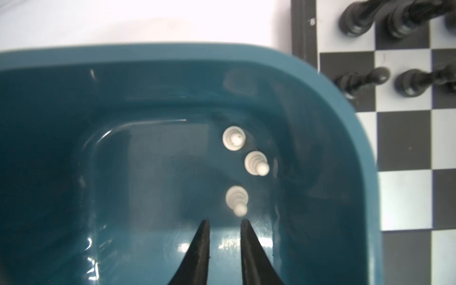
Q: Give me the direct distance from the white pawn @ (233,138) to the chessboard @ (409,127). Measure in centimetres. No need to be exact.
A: Straight line: 11 cm.
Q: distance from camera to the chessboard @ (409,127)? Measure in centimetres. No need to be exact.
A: Estimated at 10 cm.
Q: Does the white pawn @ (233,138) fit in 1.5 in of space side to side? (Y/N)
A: Y
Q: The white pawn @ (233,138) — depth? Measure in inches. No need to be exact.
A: Estimated at 4 in.
